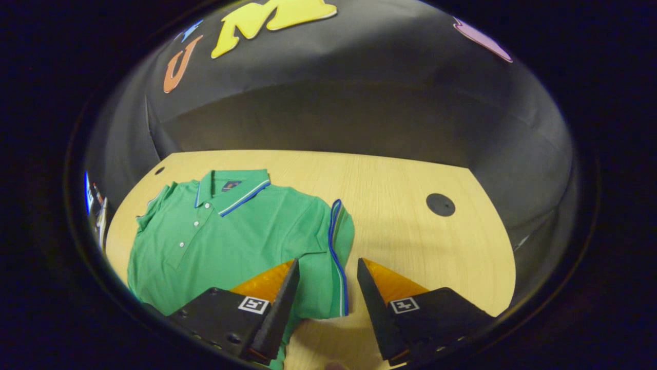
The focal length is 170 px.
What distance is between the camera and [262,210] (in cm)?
22.5

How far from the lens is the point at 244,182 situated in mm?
276

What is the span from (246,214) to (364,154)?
27.3 centimetres

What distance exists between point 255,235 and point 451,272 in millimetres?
250

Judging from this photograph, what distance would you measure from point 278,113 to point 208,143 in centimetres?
30.5

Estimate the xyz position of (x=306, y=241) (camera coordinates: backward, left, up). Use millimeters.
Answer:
(-188, 27, -72)

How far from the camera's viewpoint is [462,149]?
267mm

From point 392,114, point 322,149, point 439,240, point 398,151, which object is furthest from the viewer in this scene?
point 322,149

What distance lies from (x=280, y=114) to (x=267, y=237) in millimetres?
268

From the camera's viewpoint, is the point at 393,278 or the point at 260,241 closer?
the point at 393,278

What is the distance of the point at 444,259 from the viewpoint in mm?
148

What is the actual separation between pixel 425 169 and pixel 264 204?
0.321 meters

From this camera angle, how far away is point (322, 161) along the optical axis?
0.338 metres

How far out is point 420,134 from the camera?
275 millimetres

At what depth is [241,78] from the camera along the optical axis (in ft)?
0.751

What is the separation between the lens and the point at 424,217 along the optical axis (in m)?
0.206

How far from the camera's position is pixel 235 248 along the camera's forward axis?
0.167 metres

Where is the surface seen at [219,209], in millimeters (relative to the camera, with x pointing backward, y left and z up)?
(-219, 176, -37)

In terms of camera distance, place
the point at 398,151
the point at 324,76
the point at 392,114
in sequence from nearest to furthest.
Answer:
the point at 324,76 → the point at 392,114 → the point at 398,151

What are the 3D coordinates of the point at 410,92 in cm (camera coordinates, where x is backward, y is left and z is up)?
(-20.7, -13.6, 18.4)

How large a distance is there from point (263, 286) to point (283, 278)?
0.019m

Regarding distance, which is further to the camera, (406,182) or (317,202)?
(406,182)

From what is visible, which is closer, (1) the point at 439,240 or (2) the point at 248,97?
(1) the point at 439,240
